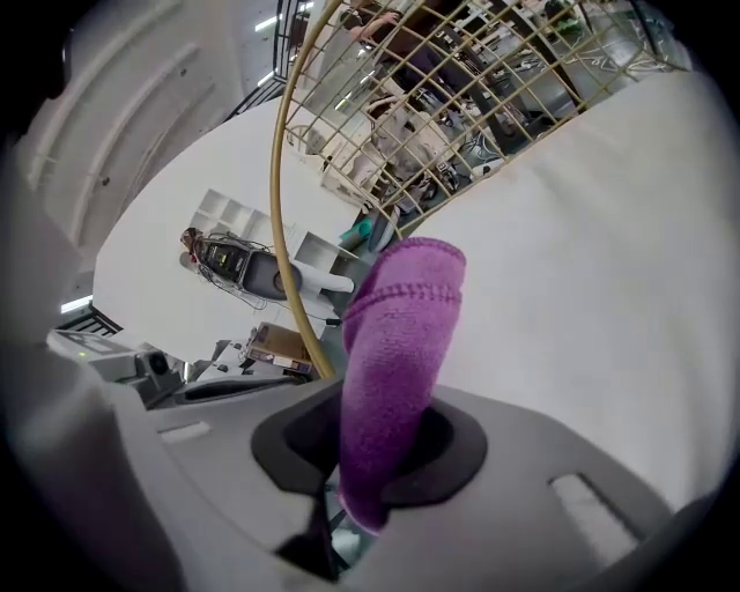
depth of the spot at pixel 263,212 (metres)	1.680
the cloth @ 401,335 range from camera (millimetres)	49
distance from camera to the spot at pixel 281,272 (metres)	0.184
